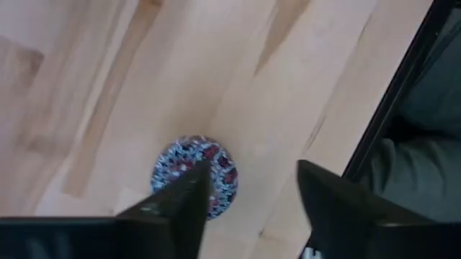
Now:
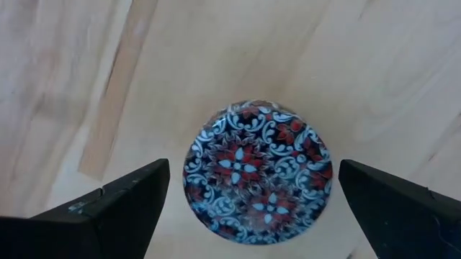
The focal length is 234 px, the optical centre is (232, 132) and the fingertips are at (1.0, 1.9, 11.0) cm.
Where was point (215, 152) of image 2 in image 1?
[168, 169]
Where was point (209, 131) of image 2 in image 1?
[166, 156]
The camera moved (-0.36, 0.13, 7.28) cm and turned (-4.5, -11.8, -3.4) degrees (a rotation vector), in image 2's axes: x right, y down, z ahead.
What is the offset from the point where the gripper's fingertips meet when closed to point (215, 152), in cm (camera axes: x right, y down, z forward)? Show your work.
Match in image 1: (168, 169)
Lens distortion: small
With the camera's turn undone = (168, 169) rotated by (4.5, 11.8, 3.4) degrees = (217, 147)
Shift in y = 147 - 152 = -5 px, too small to triangulate
Depth by eye ≈ 9.3 cm
Right of the camera = (x - centre x) × depth / focal length = (215 - 232) × 9.3 / 234 = -0.7 cm
Down from the camera = (y - centre y) × depth / focal length = (152 - 132) × 9.3 / 234 = 0.8 cm
From the fingertips = (right, down, depth) - fingertips = (-0.7, 0.8, 9.3) - (1.0, 1.9, 11.0) = (-1.7, -1.1, -1.7) cm
Between the fingers? maybe
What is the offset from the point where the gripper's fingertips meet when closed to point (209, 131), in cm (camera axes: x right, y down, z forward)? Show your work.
Match in image 1: (166, 156)
Lens distortion: small
With the camera's turn undone = (166, 156) rotated by (4.5, 11.8, 3.4) degrees = (215, 135)
Shift in x = 215 - 209 = 6 px, too small to triangulate
Depth by eye ≈ 9.1 cm
Right of the camera = (x - centre x) × depth / focal length = (209 - 232) × 9.1 / 234 = -0.9 cm
Down from the camera = (y - centre y) × depth / focal length = (131 - 132) × 9.1 / 234 = 0.0 cm
From the fingertips = (right, down, depth) - fingertips = (-0.9, 0.0, 9.1) - (1.0, 1.9, 11.0) = (-1.9, -1.9, -1.9) cm
Between the fingers? no
